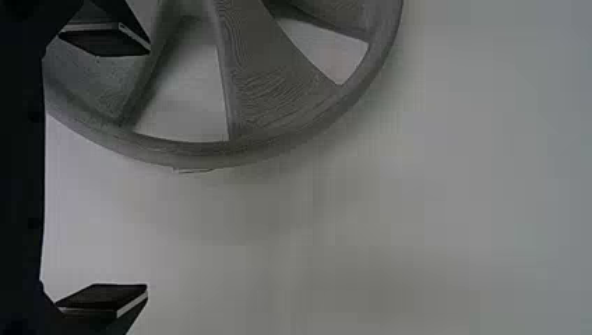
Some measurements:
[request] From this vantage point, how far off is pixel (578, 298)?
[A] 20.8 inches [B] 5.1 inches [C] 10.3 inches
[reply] C
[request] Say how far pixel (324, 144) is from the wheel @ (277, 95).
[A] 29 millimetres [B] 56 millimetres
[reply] B
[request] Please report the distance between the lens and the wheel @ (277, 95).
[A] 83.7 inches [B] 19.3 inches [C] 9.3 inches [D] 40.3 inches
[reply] C
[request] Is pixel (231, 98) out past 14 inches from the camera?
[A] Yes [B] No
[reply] B
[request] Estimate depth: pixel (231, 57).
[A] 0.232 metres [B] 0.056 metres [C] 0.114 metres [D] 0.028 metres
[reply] A
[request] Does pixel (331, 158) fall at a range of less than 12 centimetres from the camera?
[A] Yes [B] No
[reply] B
